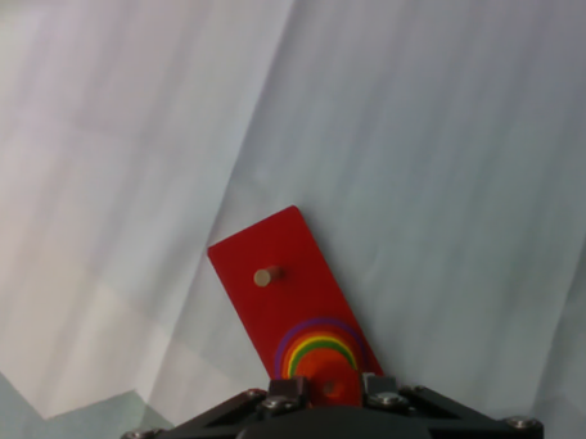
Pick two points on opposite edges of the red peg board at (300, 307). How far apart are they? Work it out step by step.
Physical span ~ 5.8 cm
Endpoints: (248, 334), (338, 288)
Span in the image = sqrt((338 - 248)**2 + (334 - 288)**2) = 101 px
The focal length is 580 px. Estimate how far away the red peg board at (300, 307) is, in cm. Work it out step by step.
Distance = focal length * physical span / span in the image = 580 * 5.8 / 101 = 33.3 cm
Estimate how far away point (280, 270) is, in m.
0.333
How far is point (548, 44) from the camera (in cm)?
36.7
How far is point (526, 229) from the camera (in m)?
0.357
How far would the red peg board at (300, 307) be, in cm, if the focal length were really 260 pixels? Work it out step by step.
Distance = focal length * physical span / span in the image = 260 * 5.8 / 101 = 14.9 cm
